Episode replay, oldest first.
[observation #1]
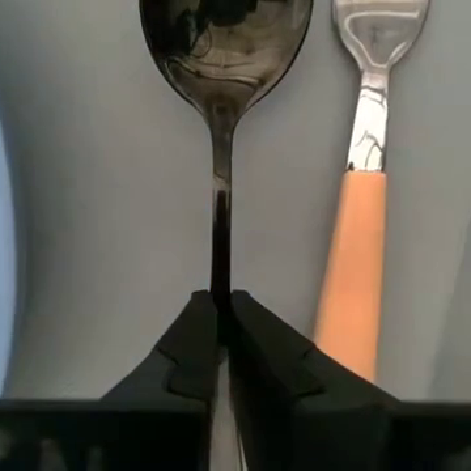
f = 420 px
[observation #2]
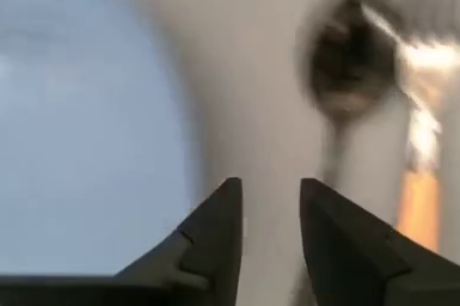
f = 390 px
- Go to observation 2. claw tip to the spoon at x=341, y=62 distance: 76 millimeters
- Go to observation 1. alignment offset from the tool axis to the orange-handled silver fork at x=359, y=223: right: 34 millimeters / up: 22 millimeters
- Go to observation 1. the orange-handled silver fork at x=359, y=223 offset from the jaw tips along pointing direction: 5 millimeters
